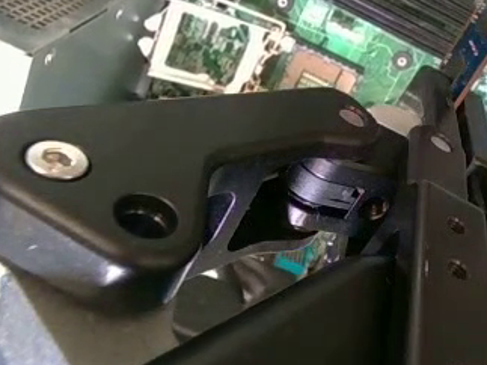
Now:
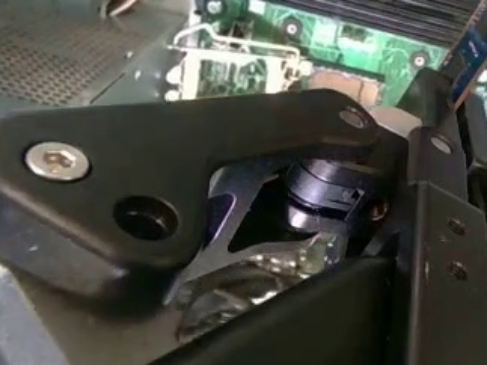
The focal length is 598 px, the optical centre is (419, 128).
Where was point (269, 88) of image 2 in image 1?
[246, 57]
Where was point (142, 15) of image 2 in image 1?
out of view
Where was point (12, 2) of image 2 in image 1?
out of view
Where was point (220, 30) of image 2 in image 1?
out of view
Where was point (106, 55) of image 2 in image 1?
out of view
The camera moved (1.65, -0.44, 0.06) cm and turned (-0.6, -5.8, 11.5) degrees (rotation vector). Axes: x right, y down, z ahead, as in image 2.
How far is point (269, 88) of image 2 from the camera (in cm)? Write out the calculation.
Match in image 1: (246, 57)
Lens distortion: small
Corrected for the turn = (246, 57) rotated by (0.6, 5.8, -11.5) degrees = (298, 82)
Shift in x = 298 − 269 = 29 px
Pixels from centre = 298 − 419 = -121 px
Depth = (focal length × move right − pixels from centre × move ahead) / shift = (598 × 1.65 − (-121) × 0.06) / 29 = (986.7 − (-7.26)) / 29 = 993.96 / 29 = 34.3 cm
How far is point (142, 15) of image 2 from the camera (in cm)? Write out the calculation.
Match in image 1: out of view, so can't triangulate
Depth by eye ≈ 32.3 cm
